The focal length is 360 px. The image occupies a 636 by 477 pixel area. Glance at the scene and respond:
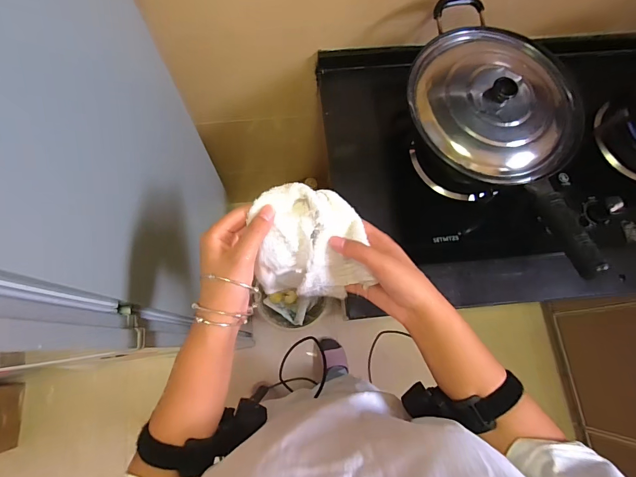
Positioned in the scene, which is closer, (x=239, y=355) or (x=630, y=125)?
(x=630, y=125)

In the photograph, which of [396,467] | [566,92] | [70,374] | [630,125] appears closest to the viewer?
[396,467]

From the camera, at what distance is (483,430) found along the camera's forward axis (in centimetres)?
35.4

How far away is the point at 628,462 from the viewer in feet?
3.561

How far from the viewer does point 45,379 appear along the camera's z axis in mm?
1303

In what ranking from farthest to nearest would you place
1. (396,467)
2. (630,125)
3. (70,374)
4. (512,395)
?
(70,374), (630,125), (512,395), (396,467)

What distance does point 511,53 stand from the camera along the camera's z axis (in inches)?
25.89

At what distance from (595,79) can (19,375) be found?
1887 millimetres

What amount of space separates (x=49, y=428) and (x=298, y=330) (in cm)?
99.4

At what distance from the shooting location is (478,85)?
0.627 metres

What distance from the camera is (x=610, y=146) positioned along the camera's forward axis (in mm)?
781

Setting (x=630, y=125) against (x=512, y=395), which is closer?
(x=512, y=395)

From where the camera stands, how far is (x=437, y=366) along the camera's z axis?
1.238 ft

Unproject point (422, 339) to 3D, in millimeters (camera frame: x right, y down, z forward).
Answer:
(109, 106, 381)

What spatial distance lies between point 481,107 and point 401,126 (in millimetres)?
192

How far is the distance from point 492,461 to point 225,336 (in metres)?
0.229

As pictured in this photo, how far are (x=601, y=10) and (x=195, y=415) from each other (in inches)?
47.79

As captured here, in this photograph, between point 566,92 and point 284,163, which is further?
point 284,163

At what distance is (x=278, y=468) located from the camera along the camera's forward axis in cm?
25.8

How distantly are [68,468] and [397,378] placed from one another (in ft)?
4.498

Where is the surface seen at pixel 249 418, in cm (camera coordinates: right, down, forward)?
(-6.8, 17.8, 35.4)

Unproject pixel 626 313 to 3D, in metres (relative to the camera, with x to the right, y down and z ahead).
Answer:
(0.877, 0.215, 1.048)

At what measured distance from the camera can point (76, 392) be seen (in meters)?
1.365
